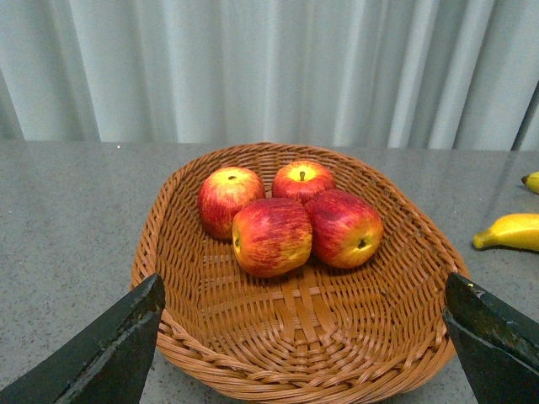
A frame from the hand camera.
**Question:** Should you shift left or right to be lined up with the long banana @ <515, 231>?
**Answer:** Right

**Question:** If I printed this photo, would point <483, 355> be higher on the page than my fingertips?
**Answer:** No

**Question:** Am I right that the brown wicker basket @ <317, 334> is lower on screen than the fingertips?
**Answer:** Yes

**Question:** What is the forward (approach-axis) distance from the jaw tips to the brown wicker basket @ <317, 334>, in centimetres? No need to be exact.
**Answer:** 9 cm

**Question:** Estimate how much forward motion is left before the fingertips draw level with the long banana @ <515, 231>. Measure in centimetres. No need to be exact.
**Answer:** 22 cm

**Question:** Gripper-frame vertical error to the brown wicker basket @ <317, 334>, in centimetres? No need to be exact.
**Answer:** 14 cm down

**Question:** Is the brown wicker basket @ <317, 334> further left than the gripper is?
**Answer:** No

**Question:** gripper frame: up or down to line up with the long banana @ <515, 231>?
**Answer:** Down

